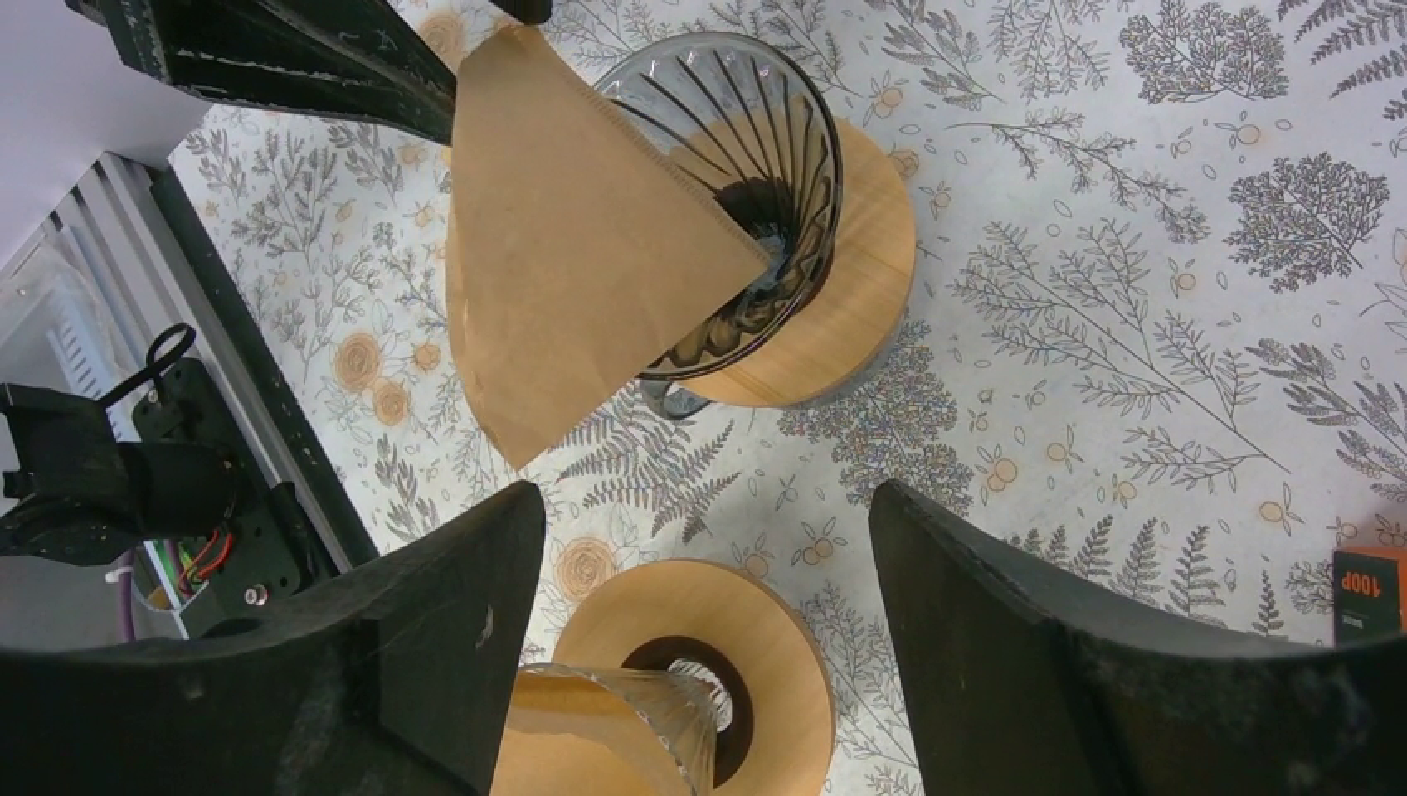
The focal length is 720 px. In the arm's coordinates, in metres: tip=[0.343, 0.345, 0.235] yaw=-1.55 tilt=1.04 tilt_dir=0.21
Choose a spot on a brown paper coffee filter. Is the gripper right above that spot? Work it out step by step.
Brown paper coffee filter: at (598, 257)
Where the gripper would land: (854, 499)
Error right in the image ~ -0.048 m
Error up in the image ~ 0.070 m
Image right, in the arm's axes = (cos(yaw), sin(yaw)) = (cos(-1.55), sin(-1.55)) = (0.021, -1.000)
Image up, in the arm's axes = (-sin(yaw), cos(yaw)) = (1.000, 0.021)
Move = error right * image right + error up * image up = -0.048 * (0.021, -1.000) + 0.070 * (1.000, 0.021) = (0.069, 0.049) m
New position = tip + move = (0.343, 0.345) + (0.069, 0.049) = (0.412, 0.394) m
Length of the move = sqrt(0.069**2 + 0.049**2) = 0.085 m
Lined up (within 0.02 m)? 0.085 >= 0.02, so no
